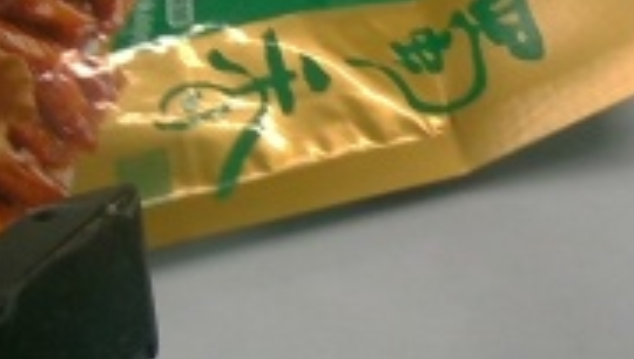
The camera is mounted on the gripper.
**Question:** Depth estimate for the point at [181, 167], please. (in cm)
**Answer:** 19.7 cm

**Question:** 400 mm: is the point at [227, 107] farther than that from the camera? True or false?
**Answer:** false

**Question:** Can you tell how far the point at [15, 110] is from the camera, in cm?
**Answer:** 21.7 cm

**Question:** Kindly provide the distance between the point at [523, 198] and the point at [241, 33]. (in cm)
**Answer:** 8.8 cm

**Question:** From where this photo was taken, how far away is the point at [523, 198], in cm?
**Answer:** 17.7 cm

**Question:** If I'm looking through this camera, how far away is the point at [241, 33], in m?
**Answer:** 0.212 m

